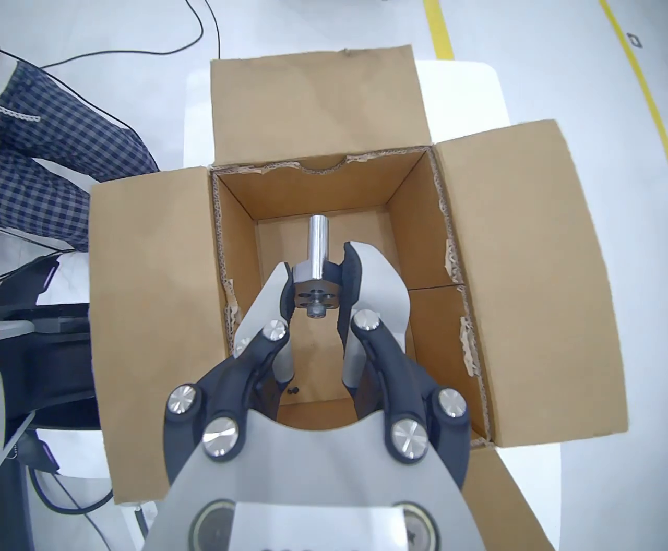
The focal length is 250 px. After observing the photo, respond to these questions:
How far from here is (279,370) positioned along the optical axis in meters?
0.084

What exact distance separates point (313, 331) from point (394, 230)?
0.203 m

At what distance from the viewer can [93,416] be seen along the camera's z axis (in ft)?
1.943

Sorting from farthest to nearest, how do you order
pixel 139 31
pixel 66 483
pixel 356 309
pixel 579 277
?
1. pixel 139 31
2. pixel 66 483
3. pixel 579 277
4. pixel 356 309

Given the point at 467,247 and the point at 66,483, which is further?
the point at 66,483

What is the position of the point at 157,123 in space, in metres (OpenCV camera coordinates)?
(-0.695, -0.592, 1.017)

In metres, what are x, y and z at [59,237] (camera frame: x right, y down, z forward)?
(-0.620, -0.063, 0.554)

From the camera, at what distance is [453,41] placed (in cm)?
119.7

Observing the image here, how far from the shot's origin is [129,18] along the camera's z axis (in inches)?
42.69

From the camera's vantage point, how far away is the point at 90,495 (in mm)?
858

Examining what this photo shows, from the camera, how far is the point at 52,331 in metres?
0.599

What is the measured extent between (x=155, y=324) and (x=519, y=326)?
33.5 cm

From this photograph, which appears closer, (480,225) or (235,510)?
(235,510)

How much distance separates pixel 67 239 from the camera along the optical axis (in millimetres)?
566

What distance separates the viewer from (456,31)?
3.963 feet

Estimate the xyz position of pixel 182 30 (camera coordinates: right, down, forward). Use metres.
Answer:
(-0.659, -1.103, 1.096)

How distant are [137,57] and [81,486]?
1.844 m

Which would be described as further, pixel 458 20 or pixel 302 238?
pixel 458 20

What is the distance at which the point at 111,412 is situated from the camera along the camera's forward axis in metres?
0.210

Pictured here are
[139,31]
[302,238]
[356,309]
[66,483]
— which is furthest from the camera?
[139,31]

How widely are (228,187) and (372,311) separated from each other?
25.0 centimetres

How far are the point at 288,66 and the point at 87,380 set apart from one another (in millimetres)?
814

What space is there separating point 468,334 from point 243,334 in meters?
0.230
